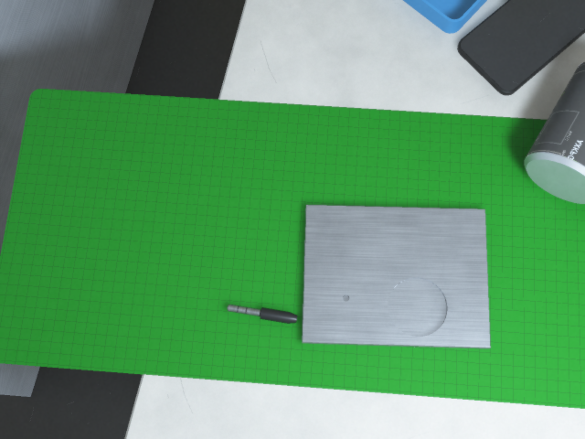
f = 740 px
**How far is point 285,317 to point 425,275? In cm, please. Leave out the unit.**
12.8

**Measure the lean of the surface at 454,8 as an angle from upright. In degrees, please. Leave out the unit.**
90

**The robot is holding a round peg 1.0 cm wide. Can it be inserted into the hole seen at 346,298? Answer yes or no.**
no

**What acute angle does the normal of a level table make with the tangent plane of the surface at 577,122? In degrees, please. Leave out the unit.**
62

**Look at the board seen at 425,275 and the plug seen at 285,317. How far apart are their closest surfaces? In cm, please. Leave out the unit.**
0.5

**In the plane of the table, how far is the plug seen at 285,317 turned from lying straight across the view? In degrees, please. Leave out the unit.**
10

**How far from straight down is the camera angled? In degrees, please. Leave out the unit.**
15

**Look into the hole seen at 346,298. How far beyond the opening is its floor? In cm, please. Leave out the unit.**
0.3

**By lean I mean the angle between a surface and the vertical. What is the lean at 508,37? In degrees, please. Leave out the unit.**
90

